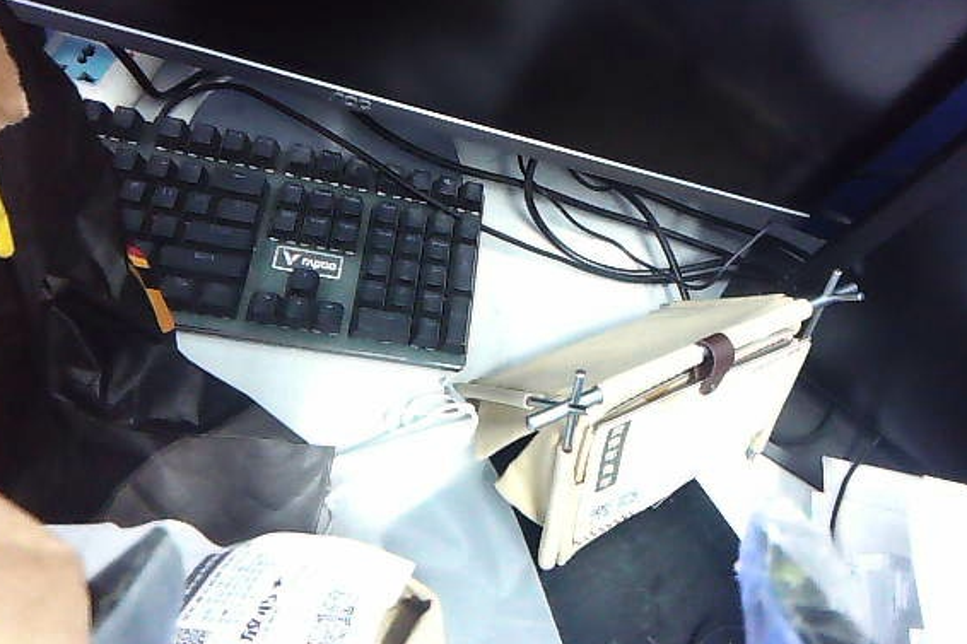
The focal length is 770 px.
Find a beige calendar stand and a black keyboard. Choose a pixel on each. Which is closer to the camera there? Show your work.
Beige calendar stand: at (660, 426), depth ≈ 45.7 cm
Black keyboard: at (303, 257), depth ≈ 50.8 cm
Comparison: 45.7 < 50.8
Closer: beige calendar stand
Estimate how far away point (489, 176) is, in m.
0.601
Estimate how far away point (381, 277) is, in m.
0.516
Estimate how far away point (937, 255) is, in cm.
46.1
